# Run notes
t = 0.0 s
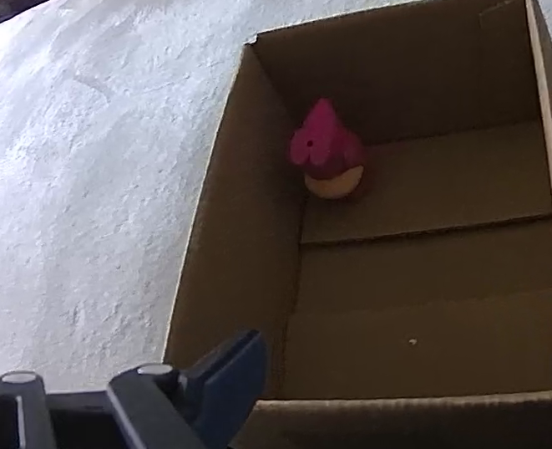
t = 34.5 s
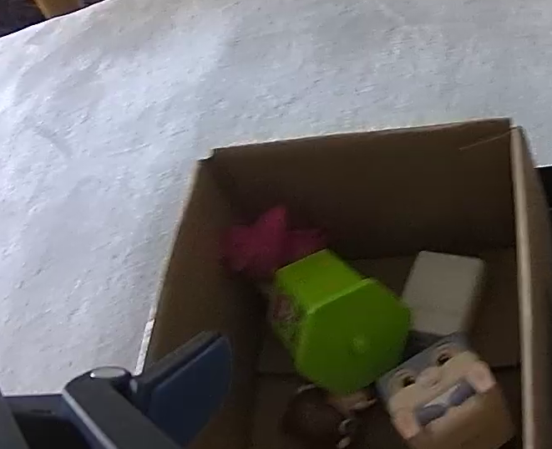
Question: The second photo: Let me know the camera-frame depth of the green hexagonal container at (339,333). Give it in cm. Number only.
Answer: 25.8

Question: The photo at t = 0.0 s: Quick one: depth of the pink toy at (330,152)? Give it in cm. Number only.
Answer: 29.4

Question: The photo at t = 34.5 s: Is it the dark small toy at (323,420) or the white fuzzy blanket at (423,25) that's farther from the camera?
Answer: white fuzzy blanket

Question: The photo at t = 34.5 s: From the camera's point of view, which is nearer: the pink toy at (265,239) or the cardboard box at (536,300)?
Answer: cardboard box

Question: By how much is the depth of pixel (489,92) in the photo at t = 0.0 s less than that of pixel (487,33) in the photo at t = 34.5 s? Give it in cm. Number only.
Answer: 13.2

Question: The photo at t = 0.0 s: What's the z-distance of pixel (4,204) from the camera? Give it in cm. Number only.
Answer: 55.5

